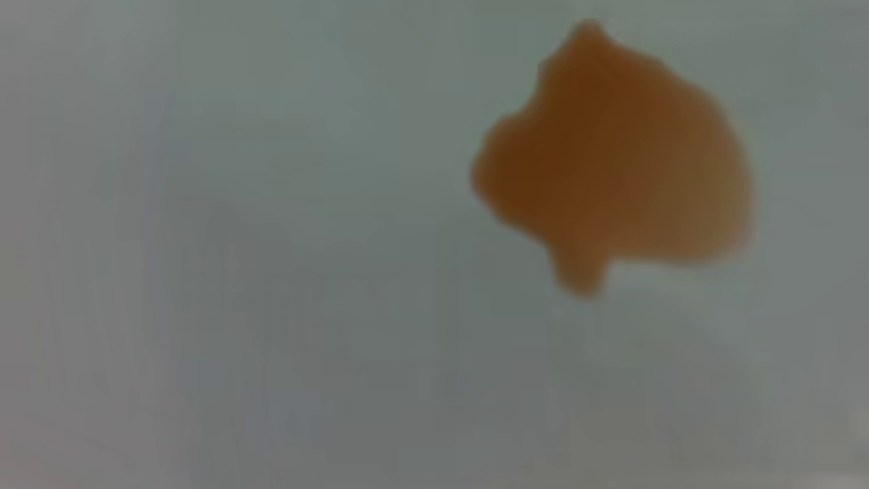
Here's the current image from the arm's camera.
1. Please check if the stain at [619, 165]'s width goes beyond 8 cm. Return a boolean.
false
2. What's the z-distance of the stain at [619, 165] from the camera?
It's 27.7 cm away.
